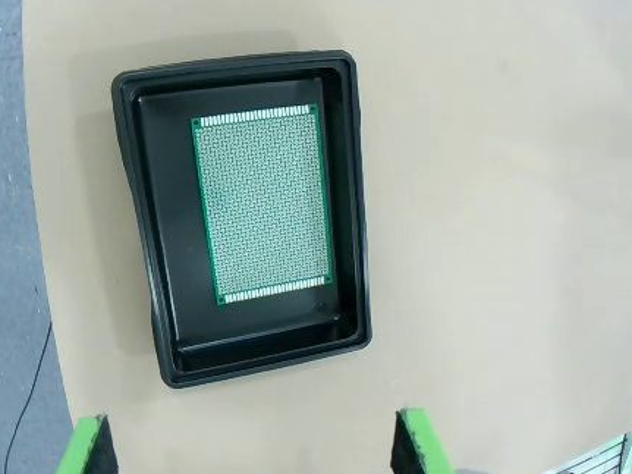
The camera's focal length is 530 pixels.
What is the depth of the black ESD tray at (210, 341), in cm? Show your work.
Real size ≈ 13.2 cm
Edge pixels: (140, 231), (362, 200)
Size in the image = √((362 - 140)² + (231 - 200)²) = 224 px
Distance = focal length · real size / size in the image = 530 · 13.2 / 224 = 31.2 cm
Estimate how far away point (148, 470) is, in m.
0.365
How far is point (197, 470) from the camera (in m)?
0.374
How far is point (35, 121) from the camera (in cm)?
28.6
